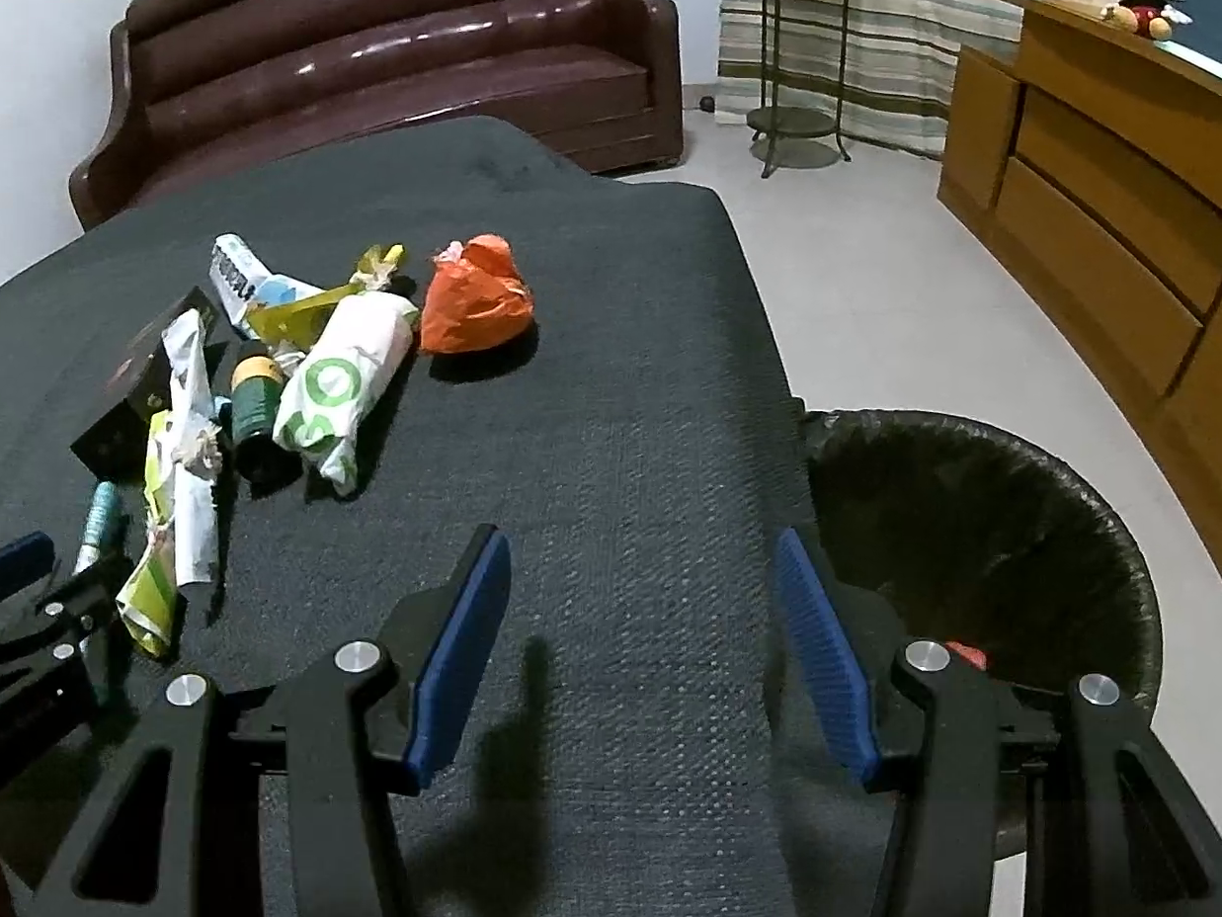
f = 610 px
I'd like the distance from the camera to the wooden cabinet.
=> Approximately 72.9 centimeters.
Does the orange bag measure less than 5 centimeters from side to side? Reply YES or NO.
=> YES
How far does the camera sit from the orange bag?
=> 20.2 centimeters, roughly.
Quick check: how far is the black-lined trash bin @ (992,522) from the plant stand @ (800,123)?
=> Best guess: 162.8 centimeters.
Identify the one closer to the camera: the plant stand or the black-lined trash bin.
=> Pretty sure it's the black-lined trash bin.
